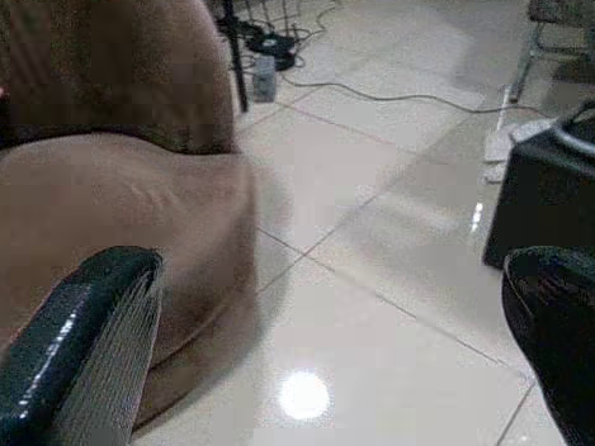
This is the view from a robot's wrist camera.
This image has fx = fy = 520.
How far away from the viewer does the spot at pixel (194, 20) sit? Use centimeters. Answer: 81.1 centimeters.
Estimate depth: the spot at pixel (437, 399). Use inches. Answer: 34.4 inches.
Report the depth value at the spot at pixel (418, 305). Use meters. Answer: 1.028 meters.
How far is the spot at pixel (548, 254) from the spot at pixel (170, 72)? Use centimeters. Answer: 80.5 centimeters.
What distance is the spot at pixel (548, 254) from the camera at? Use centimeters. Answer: 8.9 centimeters.
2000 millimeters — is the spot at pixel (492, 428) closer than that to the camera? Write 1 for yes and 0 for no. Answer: 1
